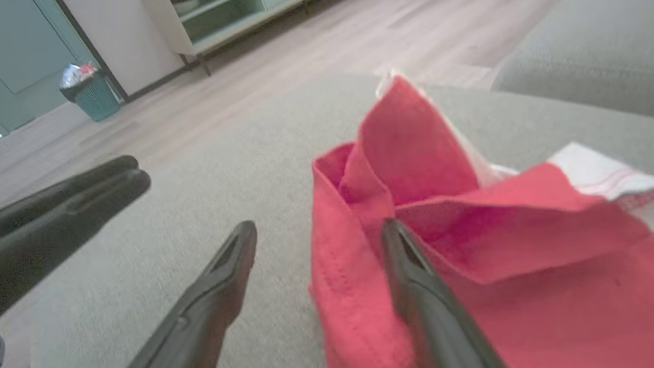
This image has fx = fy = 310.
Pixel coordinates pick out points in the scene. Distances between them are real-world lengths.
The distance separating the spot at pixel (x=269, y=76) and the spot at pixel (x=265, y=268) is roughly one hundred seventy-nine centimetres.
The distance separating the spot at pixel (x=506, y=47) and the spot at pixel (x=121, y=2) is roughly two hundred twenty-seven centimetres.
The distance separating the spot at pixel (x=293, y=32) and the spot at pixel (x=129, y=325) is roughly two hundred fifty-six centimetres.
